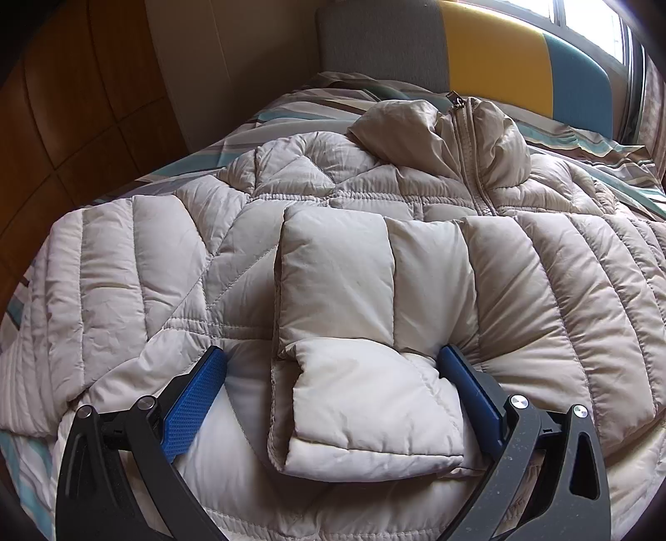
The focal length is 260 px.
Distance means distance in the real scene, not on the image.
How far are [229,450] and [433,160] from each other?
0.18 meters

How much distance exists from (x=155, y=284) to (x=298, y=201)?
91 mm

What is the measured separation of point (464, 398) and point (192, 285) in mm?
125

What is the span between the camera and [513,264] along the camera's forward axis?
3.98 inches

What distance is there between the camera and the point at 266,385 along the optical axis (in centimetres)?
9.3

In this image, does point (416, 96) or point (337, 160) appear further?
point (416, 96)

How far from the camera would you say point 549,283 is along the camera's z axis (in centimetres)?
9.7

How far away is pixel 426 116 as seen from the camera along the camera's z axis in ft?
0.48

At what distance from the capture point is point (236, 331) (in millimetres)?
105

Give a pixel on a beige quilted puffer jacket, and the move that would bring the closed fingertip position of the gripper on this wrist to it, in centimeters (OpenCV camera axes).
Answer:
[375,200], offset (2.4, -7.9, 1.0)

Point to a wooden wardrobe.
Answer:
[83, 104]

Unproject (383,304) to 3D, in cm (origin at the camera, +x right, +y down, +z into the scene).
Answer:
(1.9, 0.9, 9.3)

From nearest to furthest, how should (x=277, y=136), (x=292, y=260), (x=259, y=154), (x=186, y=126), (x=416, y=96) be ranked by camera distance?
(x=292, y=260)
(x=259, y=154)
(x=277, y=136)
(x=416, y=96)
(x=186, y=126)

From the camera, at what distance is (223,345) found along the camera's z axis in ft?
0.34

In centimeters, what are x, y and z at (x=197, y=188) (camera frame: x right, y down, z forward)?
(-9.6, -6.4, 15.8)

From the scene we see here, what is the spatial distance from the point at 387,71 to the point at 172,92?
3.855ft

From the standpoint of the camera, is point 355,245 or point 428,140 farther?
point 428,140

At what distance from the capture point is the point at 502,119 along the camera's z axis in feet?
0.44

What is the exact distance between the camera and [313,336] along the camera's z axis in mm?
84
